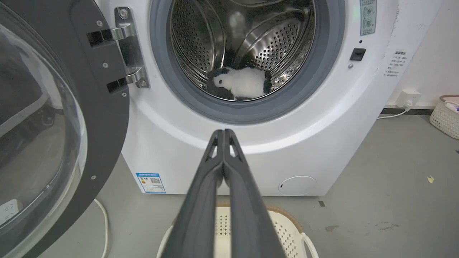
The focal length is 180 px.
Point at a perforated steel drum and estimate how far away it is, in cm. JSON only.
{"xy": [238, 34], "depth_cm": 62.1}
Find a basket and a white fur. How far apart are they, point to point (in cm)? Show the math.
Basket: at (294, 237), depth ≈ 39.2 cm
White fur: at (242, 81), depth ≈ 56.2 cm
Offset in the image plane ≈ 41.1 cm
Depth offset = 56.2 - 39.2 = 17.0 cm
Straight-line distance = sqrt(offset in the image plane^2 + depth offset^2) = sqrt(41.1^2 + 17.0^2) = 44.5 cm
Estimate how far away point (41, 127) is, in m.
0.235
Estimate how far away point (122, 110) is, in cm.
31.2
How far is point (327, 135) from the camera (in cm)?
40.7
